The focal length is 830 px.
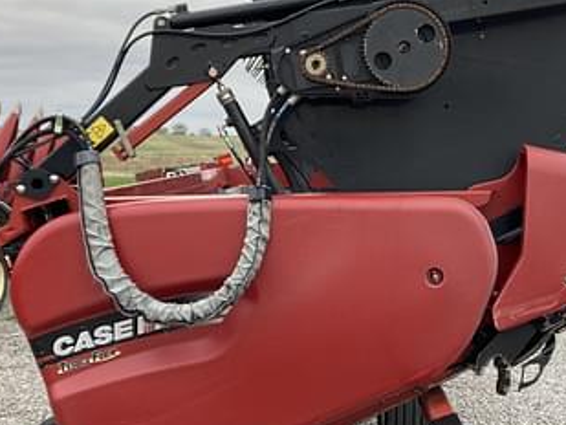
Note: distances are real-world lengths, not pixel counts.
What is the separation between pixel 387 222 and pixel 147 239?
69 cm

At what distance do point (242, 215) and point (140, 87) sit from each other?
56 cm

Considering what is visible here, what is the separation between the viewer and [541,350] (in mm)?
2692

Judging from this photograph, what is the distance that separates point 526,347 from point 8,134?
7.11 meters

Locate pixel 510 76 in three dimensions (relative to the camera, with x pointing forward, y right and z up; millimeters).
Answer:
(2598, 727, 437)

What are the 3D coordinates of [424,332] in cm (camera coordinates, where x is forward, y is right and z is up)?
(238, 41, -35)

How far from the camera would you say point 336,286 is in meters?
2.38

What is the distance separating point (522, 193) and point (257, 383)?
1.02 metres

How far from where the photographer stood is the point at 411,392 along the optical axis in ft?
8.30

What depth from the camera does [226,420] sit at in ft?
8.15

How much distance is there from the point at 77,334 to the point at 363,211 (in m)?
0.92

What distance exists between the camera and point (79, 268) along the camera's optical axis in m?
2.49

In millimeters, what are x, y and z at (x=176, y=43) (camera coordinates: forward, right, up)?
(2596, -326, 526)

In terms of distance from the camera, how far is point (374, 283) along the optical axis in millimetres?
2374

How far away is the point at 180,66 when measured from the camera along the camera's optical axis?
8.54 feet

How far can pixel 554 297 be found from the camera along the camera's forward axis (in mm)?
2501

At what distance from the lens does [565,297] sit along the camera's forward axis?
8.21 ft

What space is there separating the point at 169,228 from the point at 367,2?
896 mm
